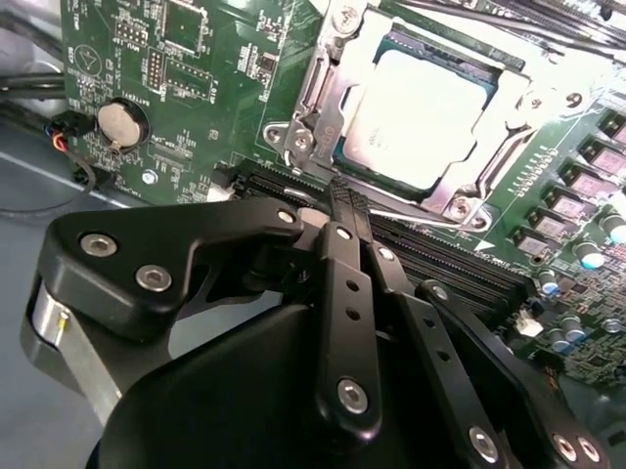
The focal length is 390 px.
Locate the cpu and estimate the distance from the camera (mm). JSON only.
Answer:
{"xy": [412, 113], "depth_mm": 138}

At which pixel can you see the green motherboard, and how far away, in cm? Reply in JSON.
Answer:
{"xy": [195, 59], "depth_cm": 15.2}

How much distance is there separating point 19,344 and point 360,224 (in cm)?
12.4

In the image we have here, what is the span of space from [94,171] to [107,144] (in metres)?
0.020

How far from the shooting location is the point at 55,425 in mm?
117

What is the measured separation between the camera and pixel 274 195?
6.88 inches

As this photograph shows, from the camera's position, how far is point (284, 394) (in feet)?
0.218

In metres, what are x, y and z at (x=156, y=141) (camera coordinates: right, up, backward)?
(-0.071, 0.042, -0.177)

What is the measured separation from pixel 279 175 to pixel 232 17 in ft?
0.207

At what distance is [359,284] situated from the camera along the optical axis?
0.307 feet

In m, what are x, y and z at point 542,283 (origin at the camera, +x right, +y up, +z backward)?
(0.100, -0.022, -0.167)

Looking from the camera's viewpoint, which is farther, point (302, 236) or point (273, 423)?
point (302, 236)

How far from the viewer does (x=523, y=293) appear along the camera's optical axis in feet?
0.549

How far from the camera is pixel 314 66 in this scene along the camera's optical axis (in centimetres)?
13.8

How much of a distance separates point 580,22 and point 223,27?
0.388 feet

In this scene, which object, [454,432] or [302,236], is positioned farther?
[302,236]

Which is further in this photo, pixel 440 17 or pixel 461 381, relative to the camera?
pixel 440 17

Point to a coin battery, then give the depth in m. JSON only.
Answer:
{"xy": [119, 121], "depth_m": 0.168}

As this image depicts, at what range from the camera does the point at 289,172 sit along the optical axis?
0.170 meters

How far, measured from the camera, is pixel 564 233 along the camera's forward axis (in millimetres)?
158
